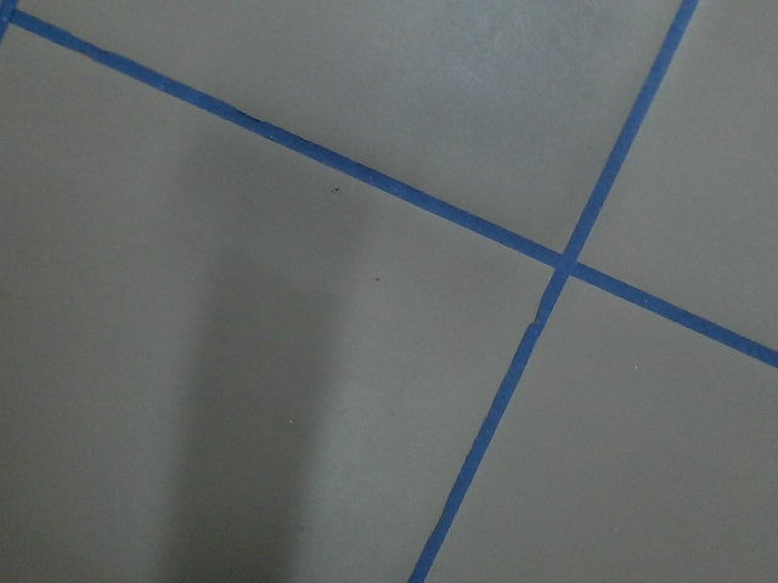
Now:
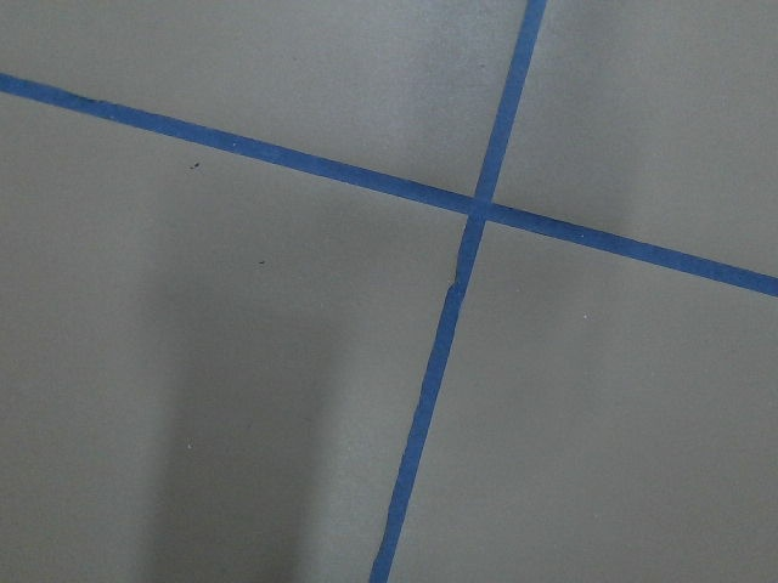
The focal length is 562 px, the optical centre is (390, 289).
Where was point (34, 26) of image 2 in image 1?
[217, 46]
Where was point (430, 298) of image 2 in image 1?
[512, 331]
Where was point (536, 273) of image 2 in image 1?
[602, 325]
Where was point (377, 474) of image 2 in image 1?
[443, 468]
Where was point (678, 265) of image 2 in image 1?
[718, 337]
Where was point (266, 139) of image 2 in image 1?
[399, 177]
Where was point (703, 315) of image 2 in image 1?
[730, 381]
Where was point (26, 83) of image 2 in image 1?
[203, 94]
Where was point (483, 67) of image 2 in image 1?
[589, 148]
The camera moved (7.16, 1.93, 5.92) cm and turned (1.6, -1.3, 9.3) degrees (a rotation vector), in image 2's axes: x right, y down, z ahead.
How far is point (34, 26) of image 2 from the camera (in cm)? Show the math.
In image 1: (217, 46)
Lens distortion: small
With the camera's turn undone = (217, 46) rotated by (-1.6, 1.3, -9.3) degrees = (198, 95)
Disparity in x = 198 − 34 = 164 px
Pixels from centre = 198 − 390 = -192 px
Depth = (focal length × move right − pixels from centre × move ahead) ÷ disparity = (562 × 7.16 − (-192) × 5.92) ÷ 164 = (4023.92 − (-1136.64)) ÷ 164 = 5160.56 ÷ 164 = 31.5 cm
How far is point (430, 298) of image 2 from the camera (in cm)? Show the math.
In image 1: (512, 331)
Lens distortion: small
With the camera's turn undone = (512, 331) rotated by (-1.6, 1.3, -9.3) degrees = (532, 326)
Disparity in x = 532 − 430 = 102 px
Pixels from centre = 532 − 390 = 142 px
Depth = (focal length × move right − pixels from centre × move ahead) ÷ disparity = (562 × 7.16 − 142 × 5.92) ÷ 102 = (4023.92 − 840.64) ÷ 102 = 3183.28 ÷ 102 = 31.2 cm
